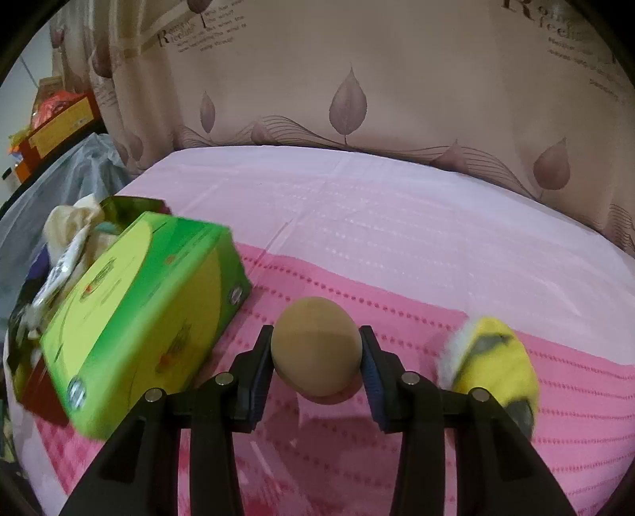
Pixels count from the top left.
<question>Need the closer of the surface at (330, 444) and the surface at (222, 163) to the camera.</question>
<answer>the surface at (330, 444)</answer>
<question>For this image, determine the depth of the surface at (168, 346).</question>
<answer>10.2 cm</answer>
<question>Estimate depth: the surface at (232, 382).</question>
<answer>7.3 cm</answer>
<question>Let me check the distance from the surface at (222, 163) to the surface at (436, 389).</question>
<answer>38.5 cm</answer>
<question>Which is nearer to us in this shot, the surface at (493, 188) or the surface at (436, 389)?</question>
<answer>the surface at (436, 389)</answer>
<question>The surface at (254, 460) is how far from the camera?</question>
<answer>9.5 cm</answer>
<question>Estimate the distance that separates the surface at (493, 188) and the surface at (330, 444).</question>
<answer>31.1 cm</answer>
